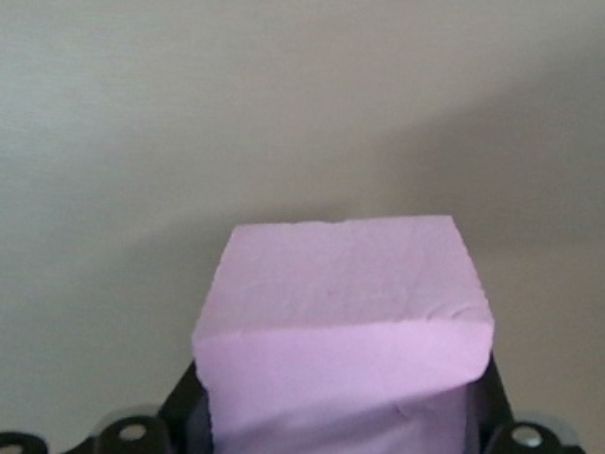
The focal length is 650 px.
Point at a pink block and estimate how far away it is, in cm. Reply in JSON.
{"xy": [342, 336], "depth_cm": 12.9}
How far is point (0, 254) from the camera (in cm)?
26.7
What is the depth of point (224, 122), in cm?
26.3
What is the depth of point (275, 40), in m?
0.258
